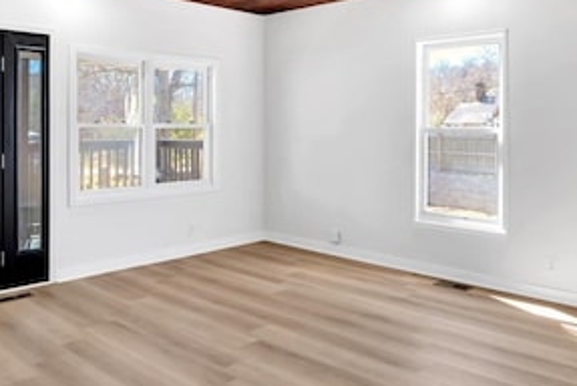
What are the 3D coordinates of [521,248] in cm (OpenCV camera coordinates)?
(191, 43, 504)

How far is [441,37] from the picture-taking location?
5.33 metres

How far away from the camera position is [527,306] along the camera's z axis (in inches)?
187

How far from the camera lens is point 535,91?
4830mm

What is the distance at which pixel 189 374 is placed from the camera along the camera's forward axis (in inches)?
134

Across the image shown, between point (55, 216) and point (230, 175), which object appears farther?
point (230, 175)

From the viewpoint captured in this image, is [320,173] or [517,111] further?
[320,173]

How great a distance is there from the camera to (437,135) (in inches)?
219

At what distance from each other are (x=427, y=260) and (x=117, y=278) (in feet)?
9.38

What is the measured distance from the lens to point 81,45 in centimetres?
516

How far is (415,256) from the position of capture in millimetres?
5743

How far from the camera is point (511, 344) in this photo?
13.0ft

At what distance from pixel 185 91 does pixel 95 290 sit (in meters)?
2.35

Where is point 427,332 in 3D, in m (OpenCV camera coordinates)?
(0.92, 0.92, 4.15)

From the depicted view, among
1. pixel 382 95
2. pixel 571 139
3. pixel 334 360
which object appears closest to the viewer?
pixel 334 360

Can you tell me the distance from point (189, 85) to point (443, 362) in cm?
392

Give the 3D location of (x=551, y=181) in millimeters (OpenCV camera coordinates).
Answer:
(2094, -113, 4819)

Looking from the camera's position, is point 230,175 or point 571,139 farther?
point 230,175

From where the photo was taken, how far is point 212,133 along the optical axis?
644cm

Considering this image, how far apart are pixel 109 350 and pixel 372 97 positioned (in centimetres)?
353

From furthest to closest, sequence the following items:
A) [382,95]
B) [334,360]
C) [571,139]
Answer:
[382,95] → [571,139] → [334,360]

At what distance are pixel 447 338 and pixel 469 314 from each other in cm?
57

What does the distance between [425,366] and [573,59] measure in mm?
2694
